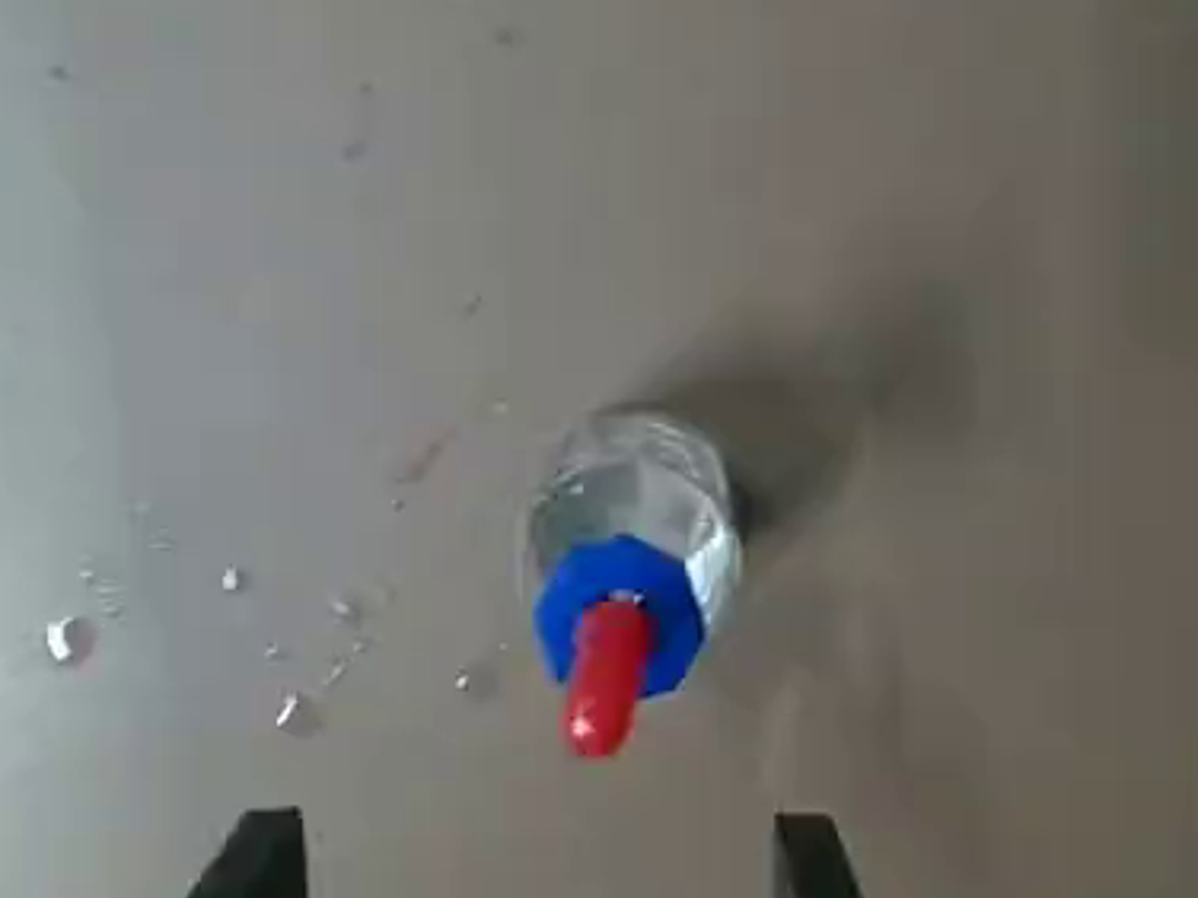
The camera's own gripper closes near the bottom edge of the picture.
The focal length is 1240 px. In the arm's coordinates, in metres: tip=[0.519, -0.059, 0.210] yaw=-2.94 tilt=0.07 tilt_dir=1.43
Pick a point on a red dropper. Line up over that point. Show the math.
Red dropper: at (613, 644)
Going straight down, the gripper lands at: (584, 602)
Error right in the picture ≈ 0.006 m
Error up in the picture ≈ -0.005 m
Picture right, in the arm's axes = (cos(yaw), sin(yaw)) = (cos(-2.94), sin(-2.94)) = (-0.980, -0.200)
Picture up, in the arm's axes = (-sin(yaw), cos(yaw)) = (0.200, -0.980)
Move = error right × picture right + error up × picture up = 0.006 × (-0.980, -0.200) + (-0.005) × (0.200, -0.980) = (-0.007, 0.004) m
Goal = tip + move = (0.519, -0.059) + (-0.007, 0.004) = (0.512, -0.055) m
Length of the move = √((-0.007)² + 0.004²) = 0.008 m
Lined up before moving (within 0.02 m)? 0.008 < 0.02, so yes
